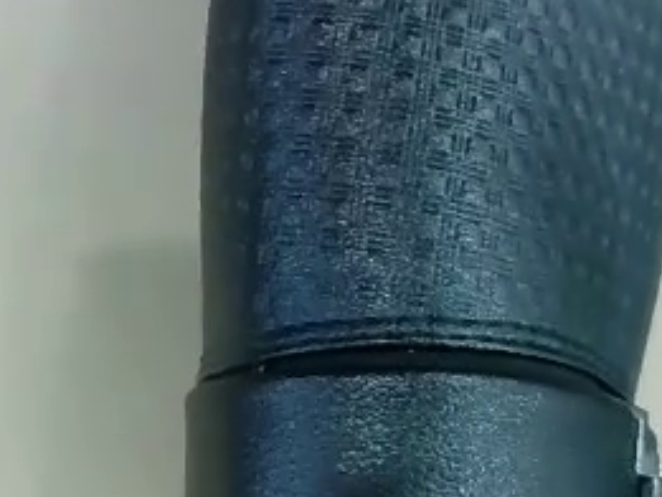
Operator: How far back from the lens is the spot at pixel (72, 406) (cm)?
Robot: 20.4 cm.
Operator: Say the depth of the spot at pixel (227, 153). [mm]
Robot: 131 mm.
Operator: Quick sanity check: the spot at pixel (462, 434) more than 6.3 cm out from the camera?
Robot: Yes.
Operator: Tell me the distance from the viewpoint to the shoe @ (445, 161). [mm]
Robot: 122 mm.
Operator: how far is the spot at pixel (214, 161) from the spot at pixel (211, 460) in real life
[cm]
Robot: 4.4 cm.
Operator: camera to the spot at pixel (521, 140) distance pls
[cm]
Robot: 12.3 cm.
